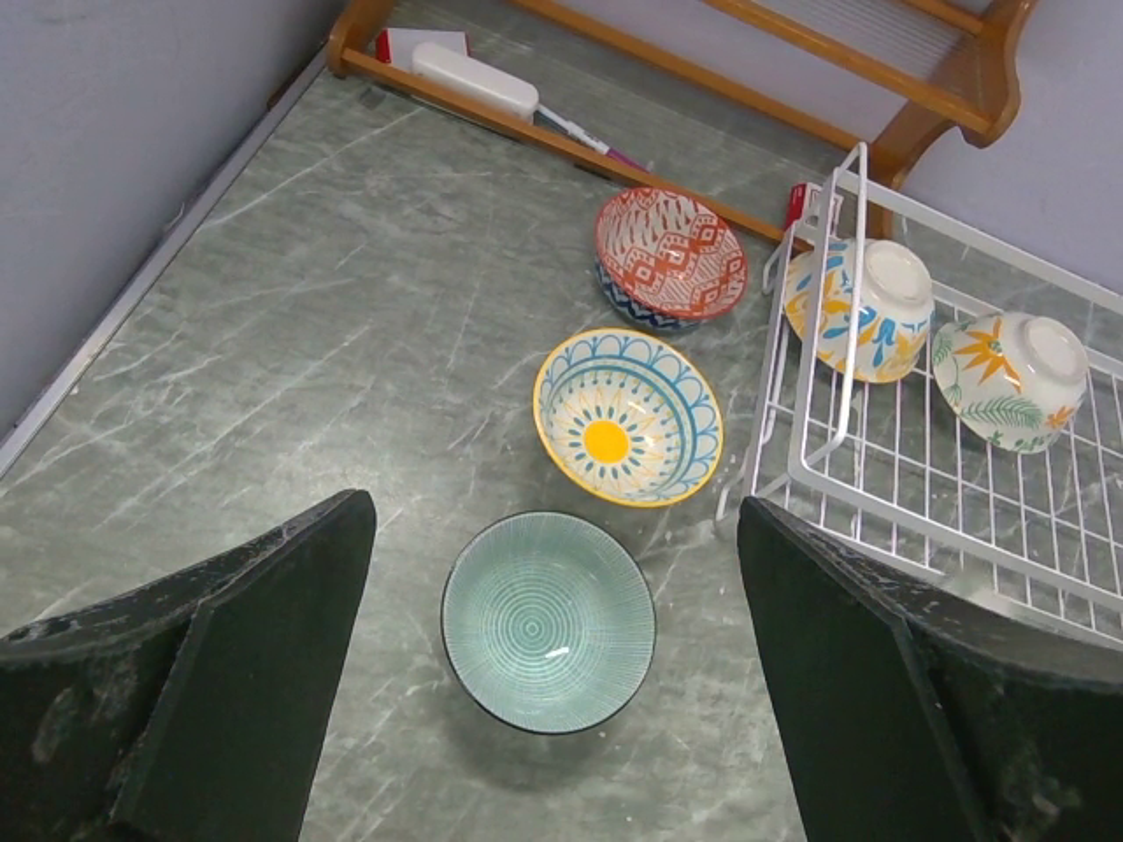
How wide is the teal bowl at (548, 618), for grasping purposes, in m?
0.112
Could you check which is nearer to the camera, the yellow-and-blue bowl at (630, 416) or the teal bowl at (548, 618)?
teal bowl
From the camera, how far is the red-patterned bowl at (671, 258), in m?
0.540
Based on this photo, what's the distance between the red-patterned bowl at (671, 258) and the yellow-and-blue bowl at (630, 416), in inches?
5.8
